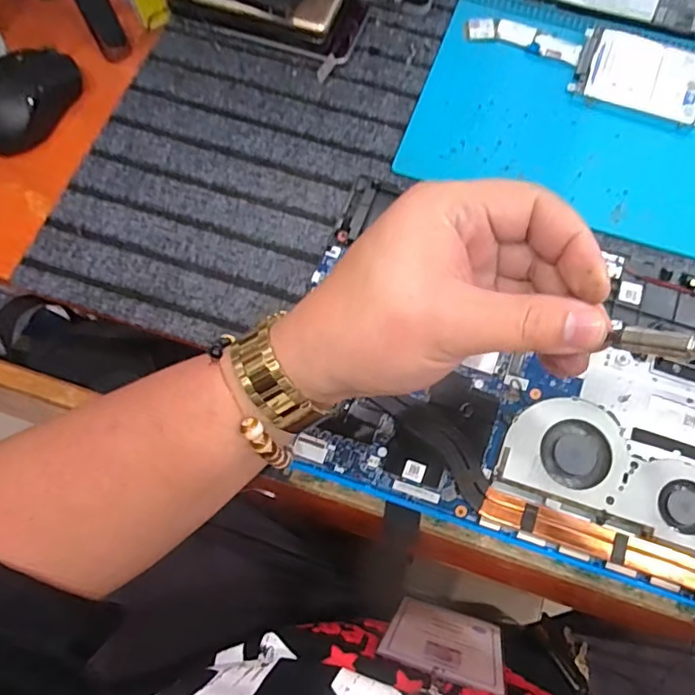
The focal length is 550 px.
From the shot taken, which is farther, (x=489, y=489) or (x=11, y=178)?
(x=11, y=178)

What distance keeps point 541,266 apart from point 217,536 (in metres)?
0.44

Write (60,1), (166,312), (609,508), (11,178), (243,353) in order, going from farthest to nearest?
(60,1), (11,178), (166,312), (609,508), (243,353)

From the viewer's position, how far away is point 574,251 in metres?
0.22

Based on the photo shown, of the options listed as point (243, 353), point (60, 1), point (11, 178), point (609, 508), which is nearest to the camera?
point (243, 353)

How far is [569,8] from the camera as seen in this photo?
52.6 cm

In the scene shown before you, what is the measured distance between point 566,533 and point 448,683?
139 millimetres

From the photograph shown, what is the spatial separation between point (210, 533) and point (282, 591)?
0.09 meters

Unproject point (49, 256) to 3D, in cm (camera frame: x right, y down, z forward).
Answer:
(-22.1, -6.4, 44.5)

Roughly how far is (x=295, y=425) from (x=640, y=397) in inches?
9.73

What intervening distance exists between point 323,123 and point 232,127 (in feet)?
0.24

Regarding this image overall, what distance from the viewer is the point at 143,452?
0.26 m

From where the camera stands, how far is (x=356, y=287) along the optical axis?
9.05 inches

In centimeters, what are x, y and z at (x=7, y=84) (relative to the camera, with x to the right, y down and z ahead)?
(-26.1, -19.9, 48.1)

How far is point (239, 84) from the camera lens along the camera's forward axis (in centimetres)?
51.1

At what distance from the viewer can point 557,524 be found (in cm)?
32.3

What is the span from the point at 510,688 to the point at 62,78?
0.60 m

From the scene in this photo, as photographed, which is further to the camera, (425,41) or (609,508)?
(425,41)

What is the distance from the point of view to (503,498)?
333mm

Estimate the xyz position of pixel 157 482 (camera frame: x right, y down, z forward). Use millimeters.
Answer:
(-91, 66, 266)

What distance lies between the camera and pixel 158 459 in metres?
0.26

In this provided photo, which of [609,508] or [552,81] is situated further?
[552,81]

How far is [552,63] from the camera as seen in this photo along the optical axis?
1.635 feet
